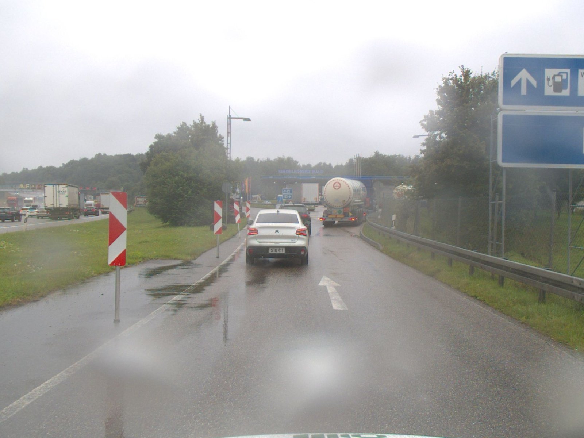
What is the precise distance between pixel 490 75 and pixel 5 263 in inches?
567

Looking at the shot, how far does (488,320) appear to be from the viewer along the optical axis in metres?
8.44

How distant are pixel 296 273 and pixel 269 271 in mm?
787

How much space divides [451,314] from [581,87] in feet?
25.7

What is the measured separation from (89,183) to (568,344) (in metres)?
6.59

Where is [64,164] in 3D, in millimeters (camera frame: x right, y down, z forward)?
(-3100, -704, 8131)

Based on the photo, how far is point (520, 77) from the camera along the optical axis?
1383cm

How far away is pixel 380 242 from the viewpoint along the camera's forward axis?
77.3 ft

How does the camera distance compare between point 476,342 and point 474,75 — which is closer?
point 476,342

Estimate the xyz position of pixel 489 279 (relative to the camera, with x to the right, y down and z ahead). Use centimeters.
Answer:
(439, 128, 1299)

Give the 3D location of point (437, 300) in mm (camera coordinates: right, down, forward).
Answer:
(2559, 1364, 10322)

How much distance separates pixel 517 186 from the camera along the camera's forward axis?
3230cm

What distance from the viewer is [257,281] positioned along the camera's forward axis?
15436mm

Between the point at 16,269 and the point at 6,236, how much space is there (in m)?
11.6

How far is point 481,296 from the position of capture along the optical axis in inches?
431

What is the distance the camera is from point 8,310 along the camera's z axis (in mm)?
9314

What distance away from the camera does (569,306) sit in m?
8.96

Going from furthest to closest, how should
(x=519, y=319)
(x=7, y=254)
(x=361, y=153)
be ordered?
1. (x=361, y=153)
2. (x=7, y=254)
3. (x=519, y=319)

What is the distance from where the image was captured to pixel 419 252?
19036mm

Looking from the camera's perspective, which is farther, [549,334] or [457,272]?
[457,272]

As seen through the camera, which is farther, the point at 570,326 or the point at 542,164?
the point at 542,164

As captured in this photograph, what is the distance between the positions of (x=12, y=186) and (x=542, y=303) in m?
7.96

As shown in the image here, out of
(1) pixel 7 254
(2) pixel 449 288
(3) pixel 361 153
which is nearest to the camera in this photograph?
(2) pixel 449 288
